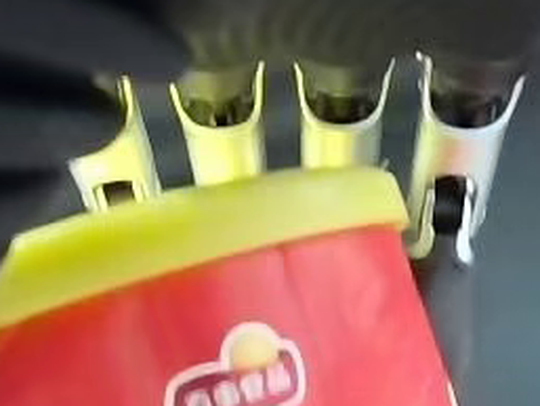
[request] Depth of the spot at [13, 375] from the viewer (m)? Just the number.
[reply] 0.093
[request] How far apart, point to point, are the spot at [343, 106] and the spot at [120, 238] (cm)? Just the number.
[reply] 4.9
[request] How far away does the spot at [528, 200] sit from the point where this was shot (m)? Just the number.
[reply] 0.462
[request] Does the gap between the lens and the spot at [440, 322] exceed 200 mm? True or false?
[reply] false
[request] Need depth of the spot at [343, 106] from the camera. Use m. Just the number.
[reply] 0.123
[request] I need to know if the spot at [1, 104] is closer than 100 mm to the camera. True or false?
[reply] true
